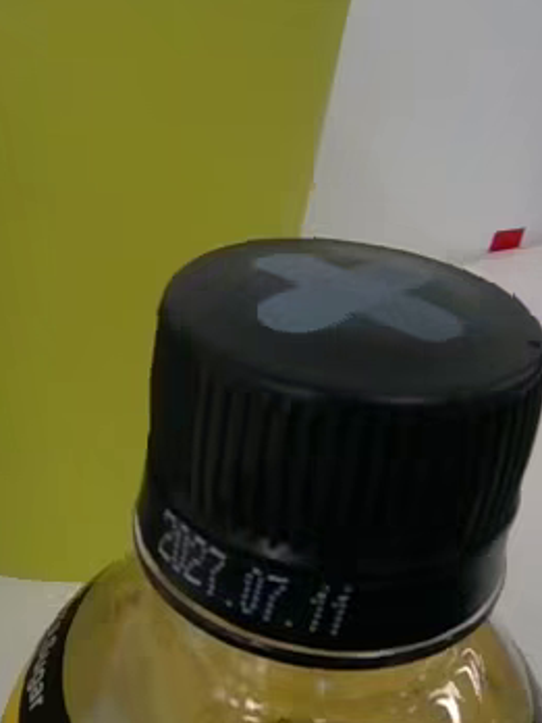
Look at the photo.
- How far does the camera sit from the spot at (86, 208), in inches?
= 9.4
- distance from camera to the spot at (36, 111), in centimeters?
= 22.0
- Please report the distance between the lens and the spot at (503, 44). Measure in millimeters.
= 594
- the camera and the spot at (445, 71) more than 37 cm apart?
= Yes.
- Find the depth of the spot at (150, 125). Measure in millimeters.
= 231
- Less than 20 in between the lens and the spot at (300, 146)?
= Yes.
